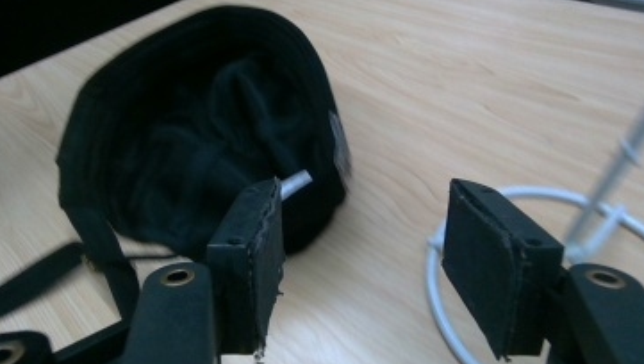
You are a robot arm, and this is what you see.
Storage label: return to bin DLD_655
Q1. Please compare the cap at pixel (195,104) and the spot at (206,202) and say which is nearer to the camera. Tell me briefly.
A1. Going with the spot at (206,202).

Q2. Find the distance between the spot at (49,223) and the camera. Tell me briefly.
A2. Roughly 26.7 cm.

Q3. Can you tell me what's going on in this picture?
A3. Two dark gripper fingers reach over a tabletop with a light wood grain. A black cap lies on the left with its inside showing, and a white ring-shaped object with thin rods is partly in view on the right. The picture is a little blurry.

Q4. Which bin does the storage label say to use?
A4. The label says to use bin DLD_655.

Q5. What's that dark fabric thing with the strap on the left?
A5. A black cap

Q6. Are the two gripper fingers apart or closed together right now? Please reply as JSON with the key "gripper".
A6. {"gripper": "apart"}

